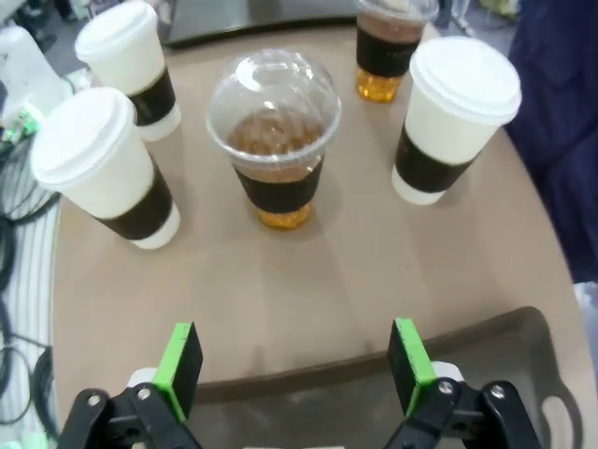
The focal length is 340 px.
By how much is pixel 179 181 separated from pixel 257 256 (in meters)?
0.131

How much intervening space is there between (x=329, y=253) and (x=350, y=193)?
0.072 metres

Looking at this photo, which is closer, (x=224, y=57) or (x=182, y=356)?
(x=182, y=356)

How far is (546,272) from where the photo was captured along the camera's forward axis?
0.310 meters

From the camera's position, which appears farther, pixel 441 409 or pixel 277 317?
pixel 277 317

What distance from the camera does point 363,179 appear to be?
0.359m

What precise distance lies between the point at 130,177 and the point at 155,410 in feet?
0.631

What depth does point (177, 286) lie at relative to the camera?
315mm

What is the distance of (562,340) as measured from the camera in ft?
0.910

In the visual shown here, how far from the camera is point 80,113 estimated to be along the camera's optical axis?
19.1 cm

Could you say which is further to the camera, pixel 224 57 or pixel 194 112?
pixel 224 57

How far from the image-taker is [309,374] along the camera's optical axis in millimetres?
261

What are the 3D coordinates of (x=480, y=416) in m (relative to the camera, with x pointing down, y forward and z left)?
(0.054, 0.080, -0.054)

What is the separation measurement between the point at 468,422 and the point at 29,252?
685mm

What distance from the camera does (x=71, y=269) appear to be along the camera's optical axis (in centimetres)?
32.3

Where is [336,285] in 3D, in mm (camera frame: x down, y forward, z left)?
(49, 313, -35)

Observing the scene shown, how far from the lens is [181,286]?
1.033 feet

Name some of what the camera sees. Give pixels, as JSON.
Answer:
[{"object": "domed clear cup", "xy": [276, 140]}]
